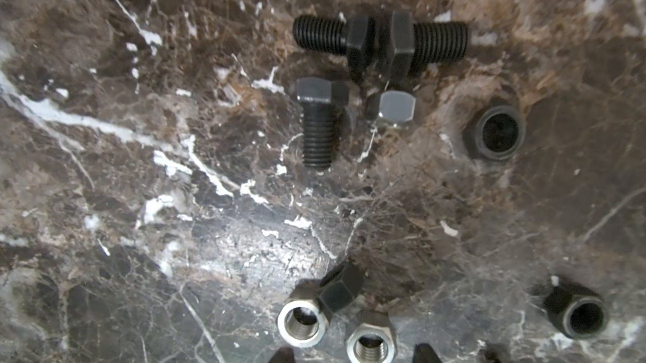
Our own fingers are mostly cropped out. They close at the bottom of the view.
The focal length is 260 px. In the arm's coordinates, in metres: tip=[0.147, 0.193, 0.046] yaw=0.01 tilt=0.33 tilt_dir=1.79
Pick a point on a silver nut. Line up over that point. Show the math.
Silver nut: pixel (369, 336)
Spot straight below the gripper: (360, 315)
Error right in the picture ≈ 0.005 m
Error up in the picture ≈ -0.014 m
Picture right, in the arm's axes = (cos(yaw), sin(yaw)) = (cos(0.01), sin(0.01)) = (1.000, 0.010)
Picture up, in the arm's axes = (-sin(yaw), cos(yaw)) = (-0.010, 1.000)
Move = error right * picture right + error up * picture up = 0.005 * (1.000, 0.010) + (-0.014) * (-0.010, 1.000) = (0.005, -0.014) m
Target = tip + move = (0.147, 0.193) + (0.005, -0.014) = (0.152, 0.179) m
Distance to move = sqrt(0.005^2 + (-0.014)^2) = 0.015 m
Lined up already (within 0.02 m)? 0.015 < 0.02, so yes
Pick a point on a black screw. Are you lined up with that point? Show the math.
Black screw: pixel (323, 96)
Spot straight below the gripper: (360, 315)
Error right in the picture ≈ -0.014 m
Error up in the picture ≈ 0.091 m
Picture right, in the arm's axes = (cos(yaw), sin(yaw)) = (cos(0.01), sin(0.01)) = (1.000, 0.010)
Picture up, in the arm's axes = (-sin(yaw), cos(yaw)) = (-0.010, 1.000)
Move = error right * picture right + error up * picture up = -0.014 * (1.000, 0.010) + 0.091 * (-0.010, 1.000) = (-0.015, 0.091) m
Target = tip + move = (0.147, 0.193) + (-0.015, 0.091) = (0.132, 0.284) m
Distance to move = sqrt((-0.015)^2 + 0.091^2) = 0.092 m
Lined up (within 0.02 m)? 0.092 >= 0.02, so no
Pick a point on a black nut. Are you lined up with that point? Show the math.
Black nut: pixel (341, 285)
Spot straight below the gripper: (360, 315)
Error right in the picture ≈ -0.008 m
Error up in the picture ≈ 0.020 m
Picture right, in the arm's axes = (cos(yaw), sin(yaw)) = (cos(0.01), sin(0.01)) = (1.000, 0.010)
Picture up, in the arm's axes = (-sin(yaw), cos(yaw)) = (-0.010, 1.000)
Move = error right * picture right + error up * picture up = -0.008 * (1.000, 0.010) + 0.020 * (-0.010, 1.000) = (-0.008, 0.020) m
Target = tip + move = (0.147, 0.193) + (-0.008, 0.020) = (0.139, 0.213) m
Distance to move = sqrt((-0.008)^2 + 0.020^2) = 0.022 m
Lined up (within 0.02 m)? 0.022 >= 0.02, so no
